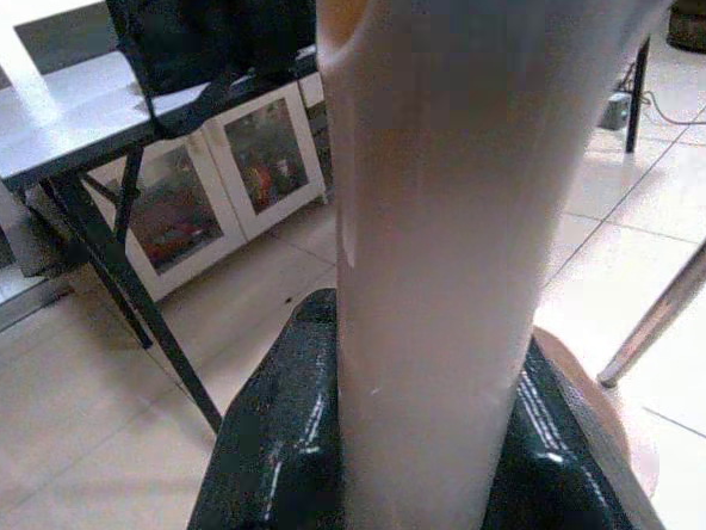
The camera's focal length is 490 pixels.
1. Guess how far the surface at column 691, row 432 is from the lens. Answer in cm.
74.3cm
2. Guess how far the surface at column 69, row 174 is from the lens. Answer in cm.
51.8cm
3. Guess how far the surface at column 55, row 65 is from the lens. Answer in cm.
96.1cm
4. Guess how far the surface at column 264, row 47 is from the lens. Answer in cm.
54.2cm
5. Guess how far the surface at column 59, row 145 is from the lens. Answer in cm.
51.4cm
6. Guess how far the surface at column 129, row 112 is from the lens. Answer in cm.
55.6cm
